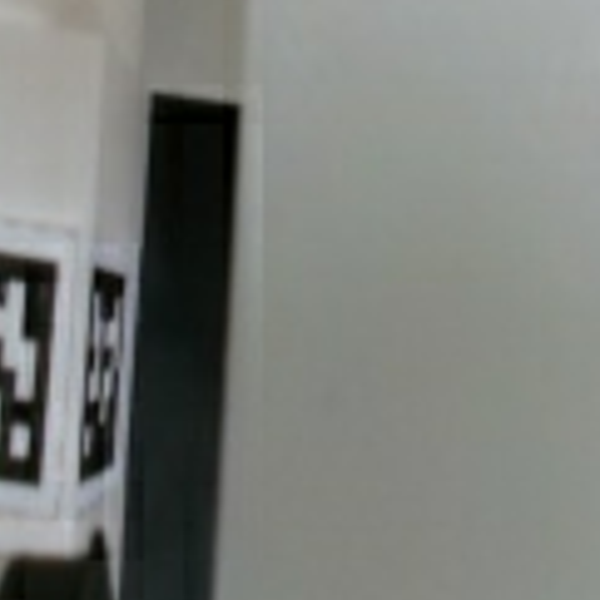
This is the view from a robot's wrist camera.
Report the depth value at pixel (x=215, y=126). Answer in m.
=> Approximately 0.168 m
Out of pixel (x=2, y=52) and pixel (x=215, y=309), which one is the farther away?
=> Pixel (x=215, y=309)
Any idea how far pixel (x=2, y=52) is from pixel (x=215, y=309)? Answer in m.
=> Approximately 0.057 m
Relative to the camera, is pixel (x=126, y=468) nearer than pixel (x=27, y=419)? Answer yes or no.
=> No
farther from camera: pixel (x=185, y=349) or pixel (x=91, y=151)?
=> Pixel (x=185, y=349)
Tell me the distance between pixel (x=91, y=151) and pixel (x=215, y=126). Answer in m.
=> Approximately 0.037 m
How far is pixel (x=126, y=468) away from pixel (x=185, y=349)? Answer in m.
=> Approximately 0.021 m
